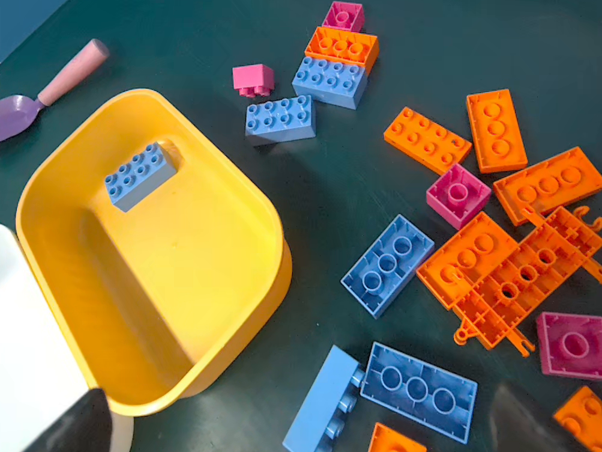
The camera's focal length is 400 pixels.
For point (440,148) and point (337,378), whose distance to the camera is larger? Answer: point (440,148)
For point (406,160) and point (427,393), whose distance to the camera is larger? Answer: point (406,160)
Report the depth value at point (216,328). [centimetres] Answer: 33.1 centimetres
